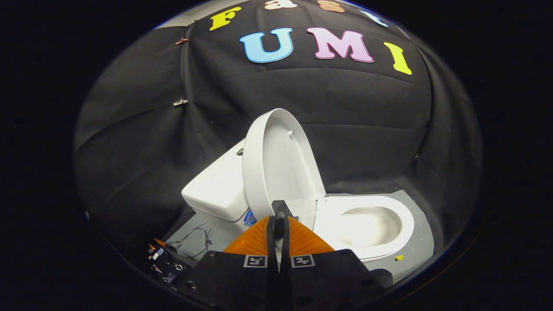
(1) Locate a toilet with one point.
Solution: (242, 195)
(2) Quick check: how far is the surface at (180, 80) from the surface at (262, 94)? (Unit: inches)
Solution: 28.3
